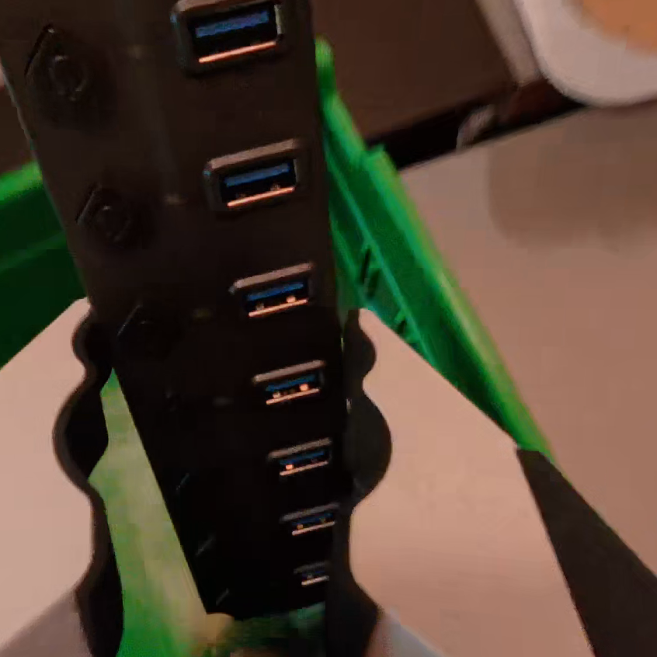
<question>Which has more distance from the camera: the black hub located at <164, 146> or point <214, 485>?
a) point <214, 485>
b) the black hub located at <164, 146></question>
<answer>a)</answer>
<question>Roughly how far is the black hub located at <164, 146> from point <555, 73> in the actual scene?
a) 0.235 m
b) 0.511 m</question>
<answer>a)</answer>
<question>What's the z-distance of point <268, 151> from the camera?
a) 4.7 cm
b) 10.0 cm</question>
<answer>b)</answer>
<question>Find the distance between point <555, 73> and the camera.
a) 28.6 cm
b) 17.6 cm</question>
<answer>a)</answer>
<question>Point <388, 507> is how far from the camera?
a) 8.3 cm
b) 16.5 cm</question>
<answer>a)</answer>
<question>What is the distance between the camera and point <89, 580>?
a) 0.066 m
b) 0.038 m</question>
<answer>a)</answer>
